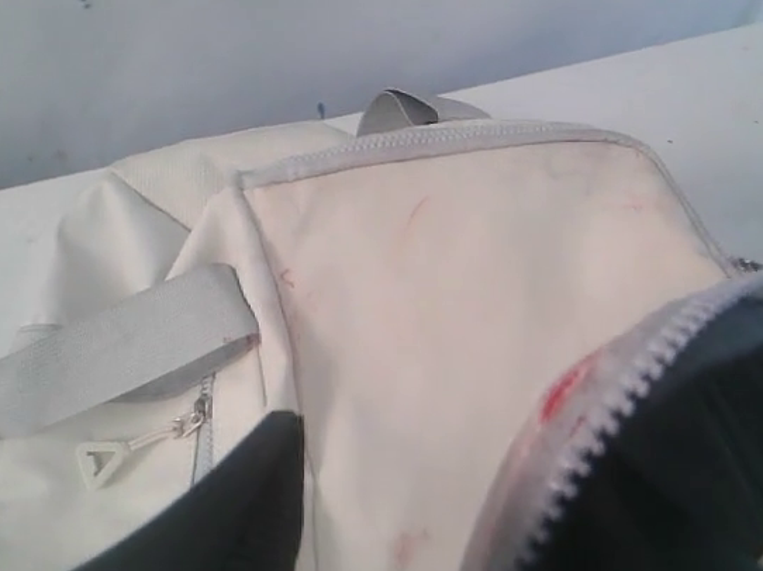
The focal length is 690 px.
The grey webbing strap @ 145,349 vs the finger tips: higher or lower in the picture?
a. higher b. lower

a

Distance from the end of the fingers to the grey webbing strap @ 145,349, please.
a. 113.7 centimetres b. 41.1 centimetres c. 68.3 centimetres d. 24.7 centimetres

d

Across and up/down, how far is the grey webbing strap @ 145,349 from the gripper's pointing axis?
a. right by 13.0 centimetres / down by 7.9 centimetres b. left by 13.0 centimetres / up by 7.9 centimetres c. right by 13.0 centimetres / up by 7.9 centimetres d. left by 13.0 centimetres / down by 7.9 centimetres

d

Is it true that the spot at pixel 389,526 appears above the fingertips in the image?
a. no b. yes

a

